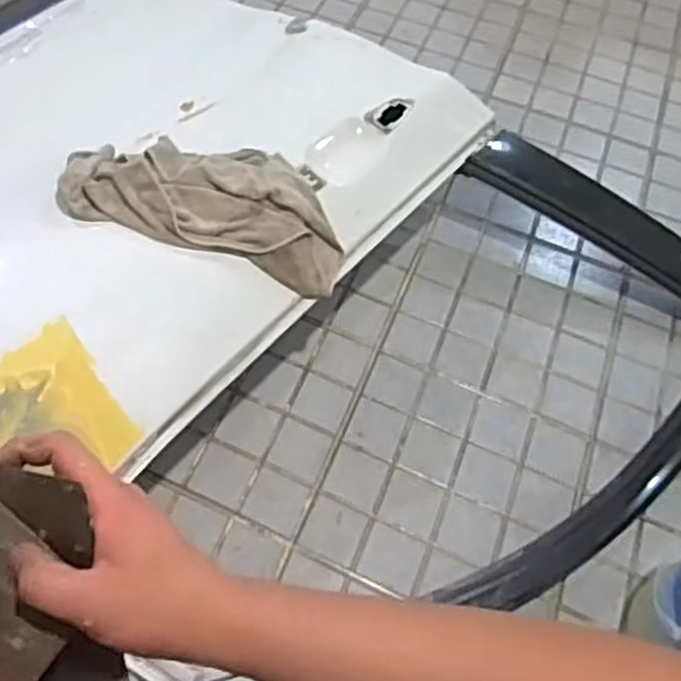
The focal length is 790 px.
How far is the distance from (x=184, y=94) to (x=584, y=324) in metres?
0.737

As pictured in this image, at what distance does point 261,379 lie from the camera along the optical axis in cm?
115.7

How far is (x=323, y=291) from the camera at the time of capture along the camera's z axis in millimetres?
1035

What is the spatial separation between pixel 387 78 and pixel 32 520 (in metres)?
0.970

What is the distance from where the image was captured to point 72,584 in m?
0.404

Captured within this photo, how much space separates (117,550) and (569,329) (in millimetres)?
1015

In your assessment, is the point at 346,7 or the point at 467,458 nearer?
the point at 467,458

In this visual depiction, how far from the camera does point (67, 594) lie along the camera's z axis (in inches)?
15.83

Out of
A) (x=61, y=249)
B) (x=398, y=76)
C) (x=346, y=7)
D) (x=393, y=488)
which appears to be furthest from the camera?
(x=346, y=7)

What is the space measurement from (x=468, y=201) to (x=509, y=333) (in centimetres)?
27.4

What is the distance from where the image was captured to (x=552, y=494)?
1.149 meters

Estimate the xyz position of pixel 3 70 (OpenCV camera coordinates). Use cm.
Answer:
(-55.5, -44.4, 120.0)

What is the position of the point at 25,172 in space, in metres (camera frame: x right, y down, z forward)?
(-0.462, -0.247, 1.090)

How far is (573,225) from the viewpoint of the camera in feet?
4.481

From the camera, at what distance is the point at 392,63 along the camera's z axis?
123.7 centimetres

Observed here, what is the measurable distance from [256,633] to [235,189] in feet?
2.295

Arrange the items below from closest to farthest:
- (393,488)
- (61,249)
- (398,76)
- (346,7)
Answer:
(61,249), (393,488), (398,76), (346,7)

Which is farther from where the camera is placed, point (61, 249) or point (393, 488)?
point (393, 488)

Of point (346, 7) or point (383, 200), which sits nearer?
point (383, 200)

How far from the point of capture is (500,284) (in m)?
1.325

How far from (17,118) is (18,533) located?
0.899m

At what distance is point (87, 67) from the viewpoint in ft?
3.945

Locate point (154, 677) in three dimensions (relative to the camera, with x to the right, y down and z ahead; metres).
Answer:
(-0.195, 0.340, 0.838)
